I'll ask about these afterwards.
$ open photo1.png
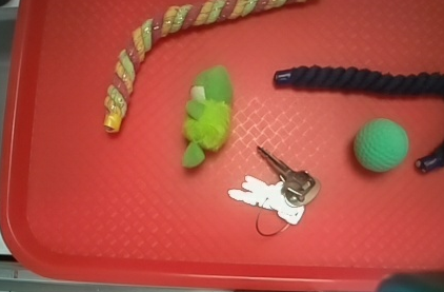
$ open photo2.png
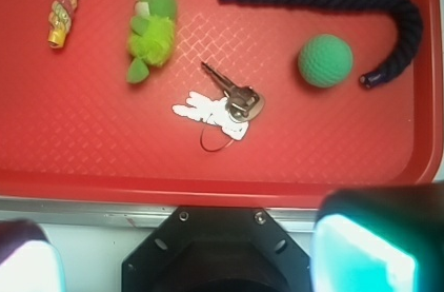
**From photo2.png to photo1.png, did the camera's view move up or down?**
up

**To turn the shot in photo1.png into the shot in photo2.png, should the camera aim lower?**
yes

